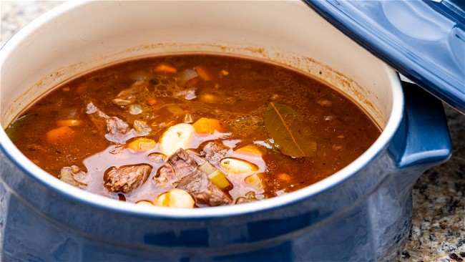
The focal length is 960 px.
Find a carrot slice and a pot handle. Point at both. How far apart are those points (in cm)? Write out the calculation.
Carrot slice: pixel (207, 126), depth ≈ 55.4 cm
Pot handle: pixel (421, 132), depth ≈ 48.0 cm
Offset across the image ≈ 10.9 cm
Depth offset = 55.4 - 48.0 = 7.4 cm
Total distance = √(offset across the image² + depth offset²) = √(10.9² + 7.4²) = 13.2 cm
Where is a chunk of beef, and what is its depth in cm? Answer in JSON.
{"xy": [203, 190], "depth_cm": 48.7}
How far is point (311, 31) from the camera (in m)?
0.583
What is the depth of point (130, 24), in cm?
60.2
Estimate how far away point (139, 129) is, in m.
0.554
